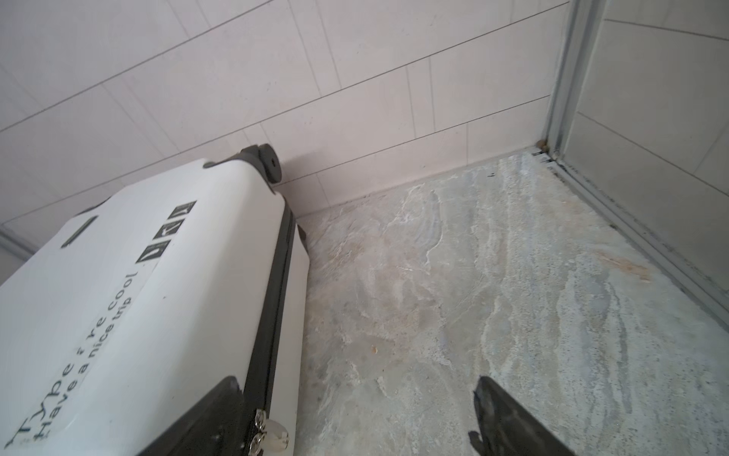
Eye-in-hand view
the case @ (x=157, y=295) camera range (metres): 0.192
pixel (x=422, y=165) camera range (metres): 0.539
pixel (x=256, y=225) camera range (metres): 0.302
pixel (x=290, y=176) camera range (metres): 0.545
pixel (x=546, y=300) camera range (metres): 0.308
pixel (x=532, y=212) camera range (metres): 0.395
